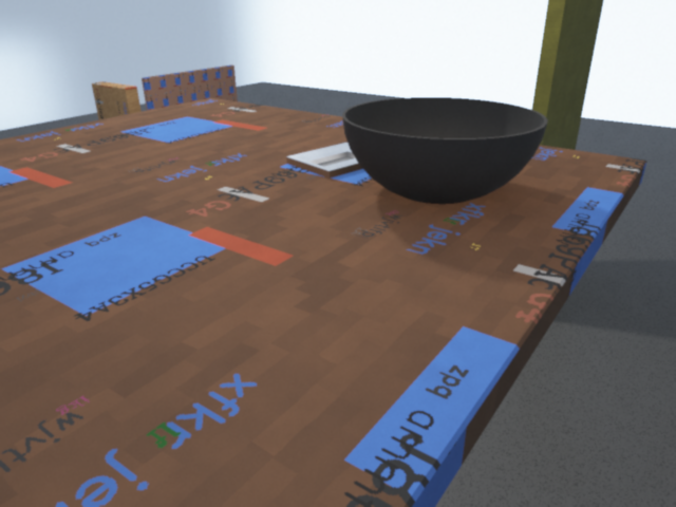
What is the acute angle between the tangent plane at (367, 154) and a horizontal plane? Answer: ~70°
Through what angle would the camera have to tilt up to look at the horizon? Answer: ~26°
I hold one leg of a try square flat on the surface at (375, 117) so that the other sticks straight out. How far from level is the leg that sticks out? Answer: ~15°
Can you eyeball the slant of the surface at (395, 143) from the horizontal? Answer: ~83°
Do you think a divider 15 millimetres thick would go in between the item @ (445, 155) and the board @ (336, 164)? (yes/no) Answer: Yes
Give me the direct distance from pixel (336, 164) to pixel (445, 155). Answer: ~191 millimetres
